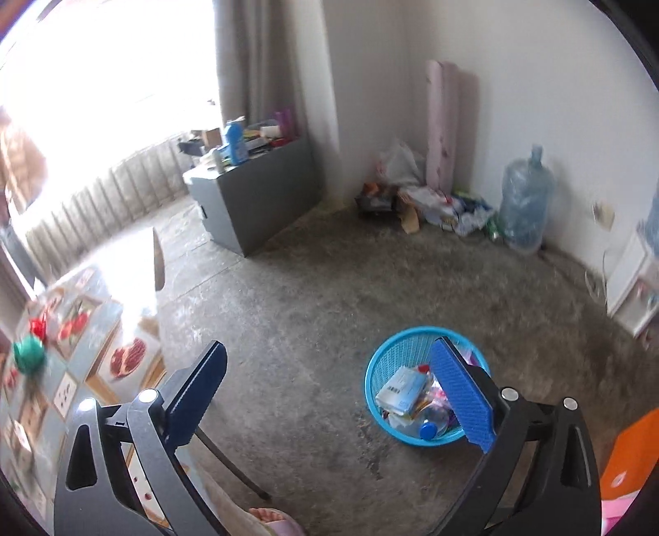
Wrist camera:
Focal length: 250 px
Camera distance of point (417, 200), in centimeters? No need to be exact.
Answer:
114 centimeters
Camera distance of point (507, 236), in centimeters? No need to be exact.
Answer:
97 centimeters
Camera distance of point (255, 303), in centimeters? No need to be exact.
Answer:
93 centimeters
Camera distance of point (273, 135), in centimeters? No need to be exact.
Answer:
110 centimeters
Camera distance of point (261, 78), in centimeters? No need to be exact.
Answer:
106 centimeters
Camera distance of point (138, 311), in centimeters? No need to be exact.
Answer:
27 centimeters
